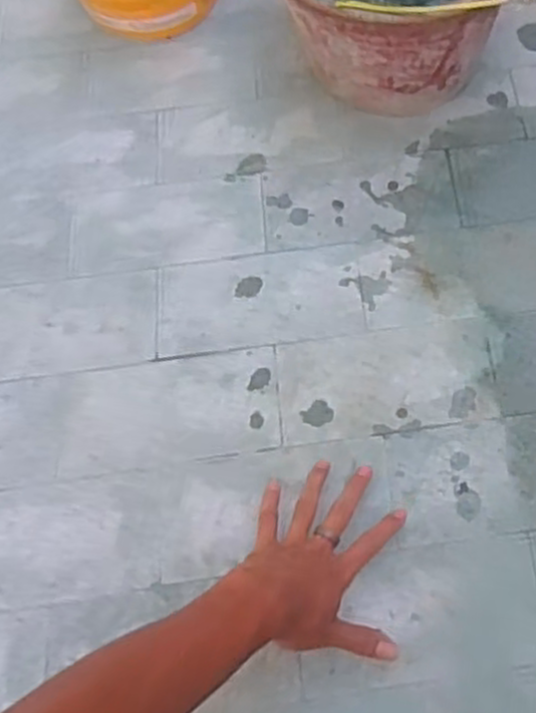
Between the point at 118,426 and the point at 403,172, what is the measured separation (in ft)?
1.255

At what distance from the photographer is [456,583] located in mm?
659

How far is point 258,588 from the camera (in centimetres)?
54.0

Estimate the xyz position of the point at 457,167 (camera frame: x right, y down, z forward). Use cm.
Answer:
(20.3, -20.3, 79.9)

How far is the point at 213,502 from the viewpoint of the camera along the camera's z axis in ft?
2.370

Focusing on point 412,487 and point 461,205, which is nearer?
point 412,487

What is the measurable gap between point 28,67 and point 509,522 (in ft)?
2.451

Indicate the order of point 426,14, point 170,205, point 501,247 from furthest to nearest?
point 170,205 > point 501,247 > point 426,14

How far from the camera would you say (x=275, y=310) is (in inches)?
30.55

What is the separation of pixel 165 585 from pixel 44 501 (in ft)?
0.455

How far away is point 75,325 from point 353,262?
0.280 meters

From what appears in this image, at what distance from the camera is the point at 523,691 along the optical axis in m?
0.619

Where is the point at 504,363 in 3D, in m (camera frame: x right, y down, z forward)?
(0.225, 0.006, 0.720)

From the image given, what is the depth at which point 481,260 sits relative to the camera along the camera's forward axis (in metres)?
0.760

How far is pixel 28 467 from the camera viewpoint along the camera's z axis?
769mm

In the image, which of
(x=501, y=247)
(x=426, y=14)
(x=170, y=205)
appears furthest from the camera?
(x=170, y=205)

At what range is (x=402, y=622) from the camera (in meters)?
0.659

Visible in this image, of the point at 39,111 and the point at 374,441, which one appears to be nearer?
the point at 374,441

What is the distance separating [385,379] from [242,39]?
46.8 cm

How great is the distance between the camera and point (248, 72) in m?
0.899

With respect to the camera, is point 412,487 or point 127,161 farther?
point 127,161

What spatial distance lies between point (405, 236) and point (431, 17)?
221 millimetres

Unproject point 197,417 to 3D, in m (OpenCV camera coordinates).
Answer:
(-0.061, 0.054, 0.753)
